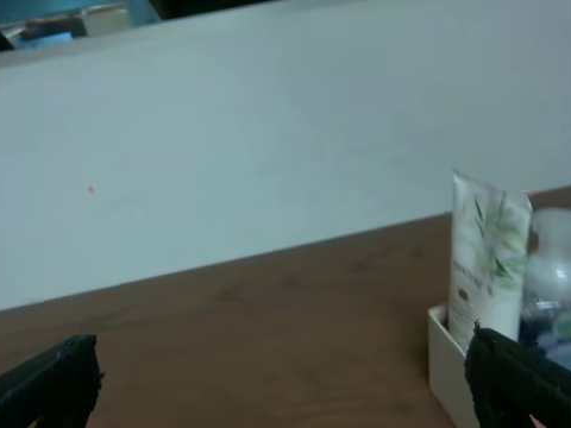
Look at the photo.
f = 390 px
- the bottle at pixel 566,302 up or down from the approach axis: down
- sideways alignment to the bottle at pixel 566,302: right by 22 centimetres
